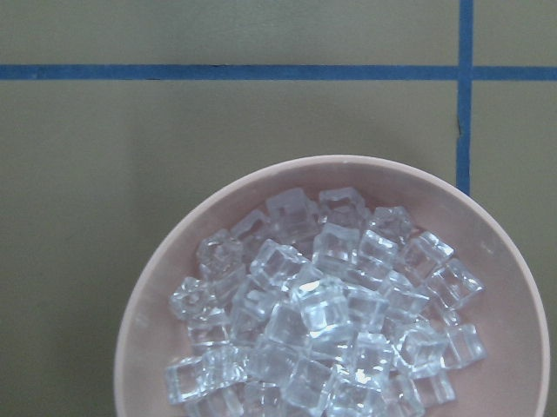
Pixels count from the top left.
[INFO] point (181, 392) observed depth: 22.1 centimeters
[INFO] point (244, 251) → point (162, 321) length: 5.8 centimeters
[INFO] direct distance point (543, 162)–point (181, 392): 28.3 centimeters
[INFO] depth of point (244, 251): 22.9 centimeters
